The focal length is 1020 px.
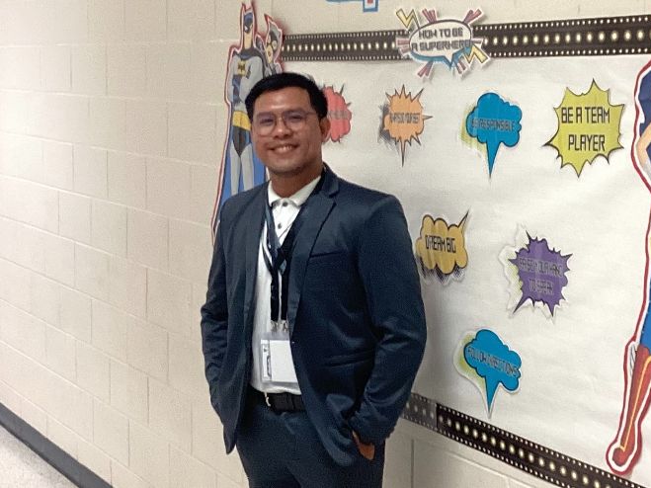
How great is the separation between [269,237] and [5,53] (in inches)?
107

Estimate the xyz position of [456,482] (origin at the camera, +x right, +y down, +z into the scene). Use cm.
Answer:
(30, 55, 235)

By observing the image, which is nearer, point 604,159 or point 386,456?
point 604,159

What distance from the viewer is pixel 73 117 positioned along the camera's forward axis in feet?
13.0

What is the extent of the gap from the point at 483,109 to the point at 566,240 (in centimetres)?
35

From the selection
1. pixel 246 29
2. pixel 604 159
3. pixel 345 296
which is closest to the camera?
pixel 604 159

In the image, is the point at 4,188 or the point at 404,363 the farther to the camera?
the point at 4,188

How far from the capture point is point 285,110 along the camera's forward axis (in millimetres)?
2248

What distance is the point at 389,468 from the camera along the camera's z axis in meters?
2.57

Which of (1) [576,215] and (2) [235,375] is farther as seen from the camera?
(2) [235,375]

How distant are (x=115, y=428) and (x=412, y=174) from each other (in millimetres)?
2075

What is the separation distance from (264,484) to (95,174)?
6.01 feet

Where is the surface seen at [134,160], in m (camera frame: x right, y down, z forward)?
(-0.67, -0.29, 3.58)

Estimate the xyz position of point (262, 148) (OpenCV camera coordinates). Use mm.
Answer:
(-141, -213, 2280)

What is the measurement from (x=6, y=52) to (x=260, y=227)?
8.74 feet

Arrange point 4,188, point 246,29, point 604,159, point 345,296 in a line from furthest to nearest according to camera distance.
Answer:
1. point 4,188
2. point 246,29
3. point 345,296
4. point 604,159

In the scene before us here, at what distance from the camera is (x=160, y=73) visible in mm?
3377

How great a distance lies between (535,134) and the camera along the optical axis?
2.02m

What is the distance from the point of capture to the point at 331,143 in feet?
8.65

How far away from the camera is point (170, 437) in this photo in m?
3.56

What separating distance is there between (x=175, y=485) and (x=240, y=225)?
4.91 feet

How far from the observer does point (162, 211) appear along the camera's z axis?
3.45 m

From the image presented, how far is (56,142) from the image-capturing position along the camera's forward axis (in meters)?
4.13
